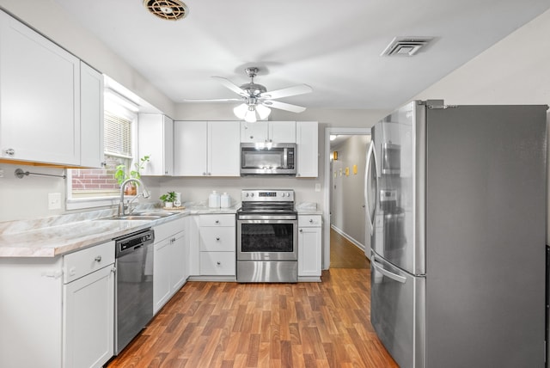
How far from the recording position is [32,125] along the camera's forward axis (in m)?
1.60

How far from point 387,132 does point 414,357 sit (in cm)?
148

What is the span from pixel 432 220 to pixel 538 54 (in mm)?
1383

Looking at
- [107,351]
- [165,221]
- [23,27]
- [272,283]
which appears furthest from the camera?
[272,283]

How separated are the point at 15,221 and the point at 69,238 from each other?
19.0 inches

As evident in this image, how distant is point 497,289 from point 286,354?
145cm

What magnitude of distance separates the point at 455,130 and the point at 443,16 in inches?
32.6

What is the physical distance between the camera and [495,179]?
170 centimetres

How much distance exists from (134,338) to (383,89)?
3.57 meters

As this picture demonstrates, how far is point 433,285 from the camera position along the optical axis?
171cm

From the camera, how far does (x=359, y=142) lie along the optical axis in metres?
5.73

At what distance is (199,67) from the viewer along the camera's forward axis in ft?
8.90

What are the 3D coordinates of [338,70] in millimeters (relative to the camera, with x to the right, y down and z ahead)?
(631, -1130, 2799)

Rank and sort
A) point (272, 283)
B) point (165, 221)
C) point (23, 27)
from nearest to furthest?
point (23, 27), point (165, 221), point (272, 283)

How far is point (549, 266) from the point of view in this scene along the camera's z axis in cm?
171

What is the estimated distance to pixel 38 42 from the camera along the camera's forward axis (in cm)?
164

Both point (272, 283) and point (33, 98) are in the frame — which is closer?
point (33, 98)

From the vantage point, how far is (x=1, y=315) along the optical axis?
1.46m

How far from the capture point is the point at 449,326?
1.71 meters

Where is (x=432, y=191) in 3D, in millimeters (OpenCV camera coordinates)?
(955, 44, 1696)

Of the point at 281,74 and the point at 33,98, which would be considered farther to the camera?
the point at 281,74

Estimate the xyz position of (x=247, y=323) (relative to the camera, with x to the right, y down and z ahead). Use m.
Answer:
(-0.24, 1.26, 2.52)

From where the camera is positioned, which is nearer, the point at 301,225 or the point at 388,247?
the point at 388,247
